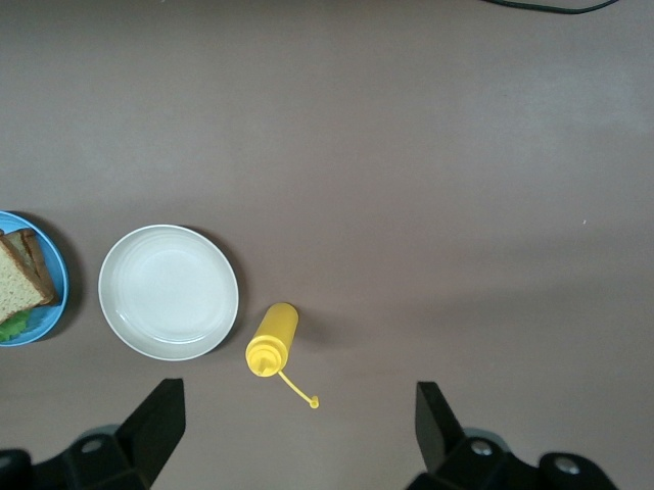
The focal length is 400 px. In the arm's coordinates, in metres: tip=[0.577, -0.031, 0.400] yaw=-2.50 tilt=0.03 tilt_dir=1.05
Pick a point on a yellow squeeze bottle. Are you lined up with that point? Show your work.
Yellow squeeze bottle: at (269, 347)
Going straight down, the gripper lands at: (328, 252)
Error right in the picture: about -0.062 m
Error up in the picture: about -0.085 m
Picture right, in the arm's axes = (cos(yaw), sin(yaw)) = (cos(-2.50), sin(-2.50)) = (-0.801, -0.598)
Picture up, in the arm's axes = (-sin(yaw), cos(yaw)) = (0.598, -0.801)
Move = error right * picture right + error up * picture up = -0.062 * (-0.801, -0.598) + (-0.085) * (0.598, -0.801) = (-0.001, 0.105) m
Goal = tip + move = (0.577, -0.031) + (-0.001, 0.105) = (0.576, 0.074) m
Distance to move = sqrt((-0.001)^2 + 0.105^2) = 0.105 m
Lined up (within 0.02 m)? 0.105 >= 0.02, so no
